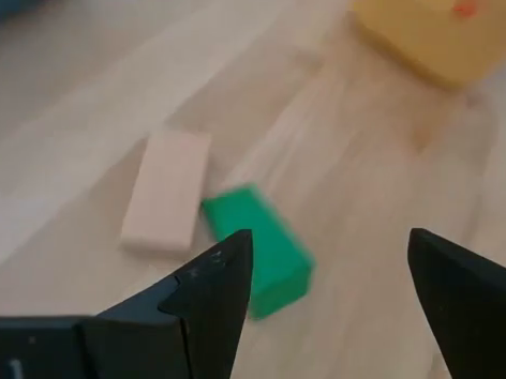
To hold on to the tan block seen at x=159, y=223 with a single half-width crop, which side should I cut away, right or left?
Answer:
right
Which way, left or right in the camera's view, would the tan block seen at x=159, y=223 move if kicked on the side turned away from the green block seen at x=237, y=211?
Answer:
right
